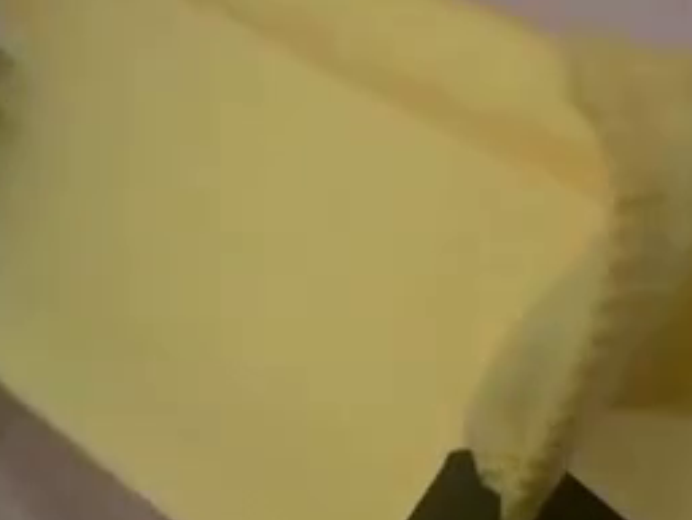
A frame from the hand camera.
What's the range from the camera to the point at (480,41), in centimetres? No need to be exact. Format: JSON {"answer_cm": 23}
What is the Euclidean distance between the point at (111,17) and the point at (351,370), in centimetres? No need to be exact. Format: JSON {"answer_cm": 13}
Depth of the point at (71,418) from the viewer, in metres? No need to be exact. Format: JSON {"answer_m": 0.24}
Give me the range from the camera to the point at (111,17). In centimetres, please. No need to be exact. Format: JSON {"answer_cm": 27}
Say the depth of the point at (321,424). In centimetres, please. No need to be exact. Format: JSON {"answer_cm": 22}
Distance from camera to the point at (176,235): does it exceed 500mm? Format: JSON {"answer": false}
